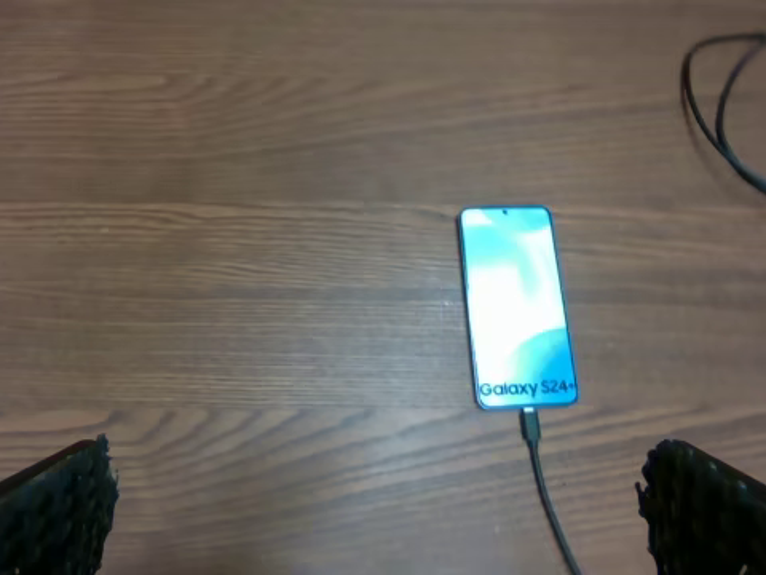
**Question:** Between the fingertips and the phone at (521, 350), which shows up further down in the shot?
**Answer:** the fingertips

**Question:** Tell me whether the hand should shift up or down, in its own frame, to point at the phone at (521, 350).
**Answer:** down

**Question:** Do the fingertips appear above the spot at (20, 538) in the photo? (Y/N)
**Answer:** Y

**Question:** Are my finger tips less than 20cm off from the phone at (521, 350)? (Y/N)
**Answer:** N

